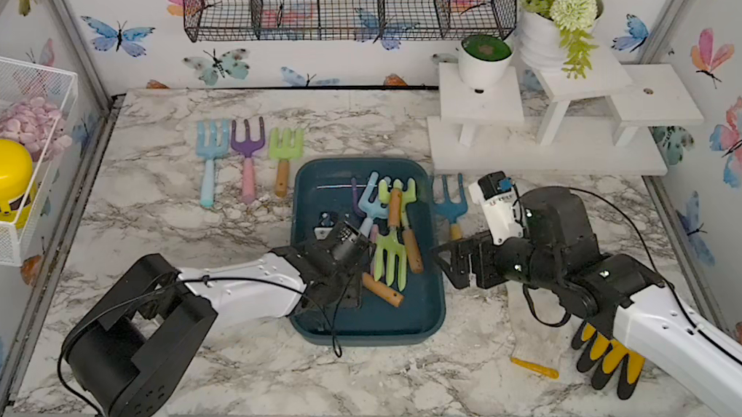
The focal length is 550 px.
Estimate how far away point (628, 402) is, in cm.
83.0
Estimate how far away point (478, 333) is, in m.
0.903
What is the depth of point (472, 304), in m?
0.934
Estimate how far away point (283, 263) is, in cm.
66.9
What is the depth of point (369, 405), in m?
0.831
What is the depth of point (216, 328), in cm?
49.3
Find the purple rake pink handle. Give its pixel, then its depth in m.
(247, 168), 1.102 m
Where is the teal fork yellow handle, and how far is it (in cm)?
(449, 207), 105.9 cm
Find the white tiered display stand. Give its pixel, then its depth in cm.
(586, 139), 113.2 cm
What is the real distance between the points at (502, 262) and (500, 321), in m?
0.255
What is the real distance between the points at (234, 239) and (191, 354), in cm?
53.0
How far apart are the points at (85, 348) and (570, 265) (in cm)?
50.4
